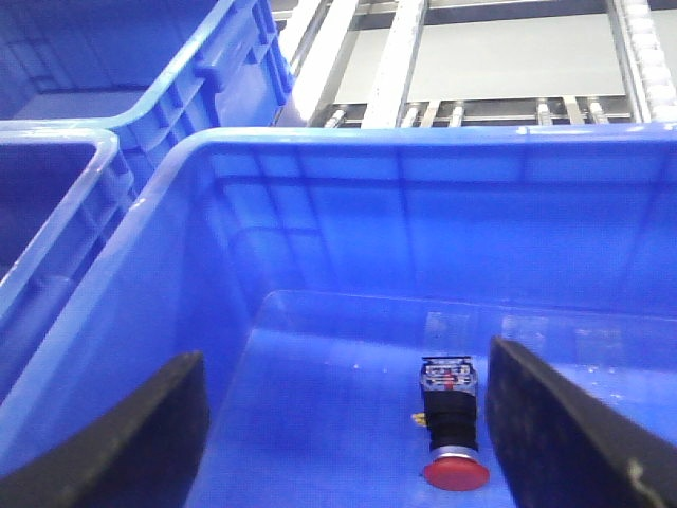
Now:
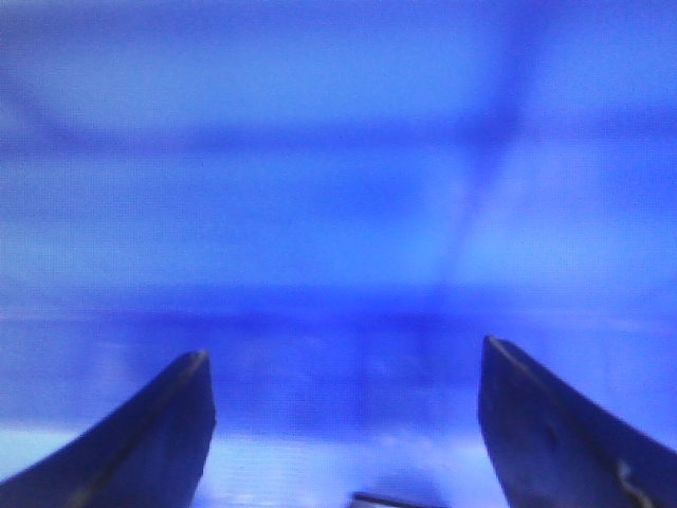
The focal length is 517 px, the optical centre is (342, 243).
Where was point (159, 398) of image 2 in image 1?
on the gripper
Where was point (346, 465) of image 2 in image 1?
[574, 370]
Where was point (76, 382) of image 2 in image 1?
[425, 323]
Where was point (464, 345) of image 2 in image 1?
[638, 321]
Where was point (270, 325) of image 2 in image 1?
[531, 299]
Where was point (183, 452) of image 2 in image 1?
on the gripper
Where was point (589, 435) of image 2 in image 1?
on the gripper
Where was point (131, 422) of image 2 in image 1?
on the gripper
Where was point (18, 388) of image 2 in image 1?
[395, 323]
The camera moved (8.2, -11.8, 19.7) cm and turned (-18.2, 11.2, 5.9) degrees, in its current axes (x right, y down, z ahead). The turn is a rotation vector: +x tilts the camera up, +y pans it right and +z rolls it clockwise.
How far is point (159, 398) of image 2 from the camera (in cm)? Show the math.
In image 1: it moves with the camera, so can't triangulate
Depth ≈ 9.1 cm
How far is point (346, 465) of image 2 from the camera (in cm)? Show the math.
In image 1: (574, 370)
Lens distortion: small
Without the rotation = (574, 370) rotated by (18.2, -11.2, -5.9) degrees = (460, 183)
Parallax in y = 183 − 465 = -282 px
Pixels from centre = 183 − 243 = -60 px
Depth = (focal length × move down − pixels from centre × move ahead) / parallax = (517 × (-11.8) − (-60) × 19.7) / (-282) = (-6100.6 − (-1182)) / (-282) = -4918.6 / (-282) = 17.4 cm
